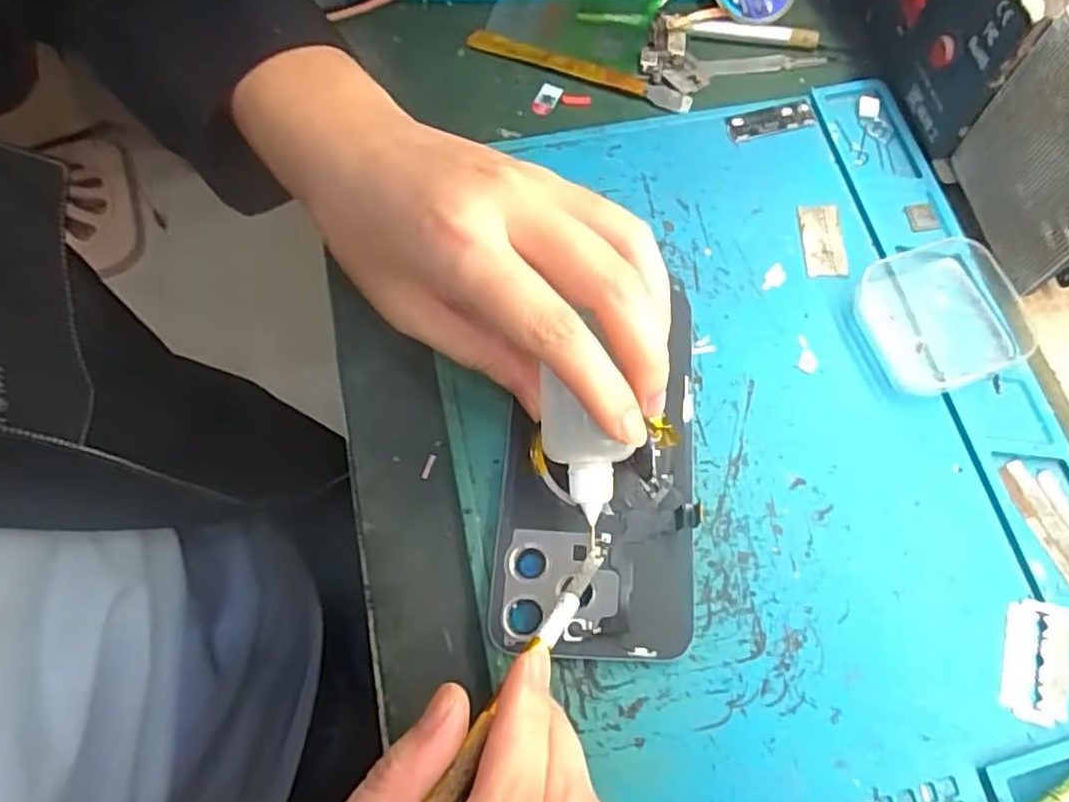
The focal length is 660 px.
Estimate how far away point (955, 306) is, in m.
0.282
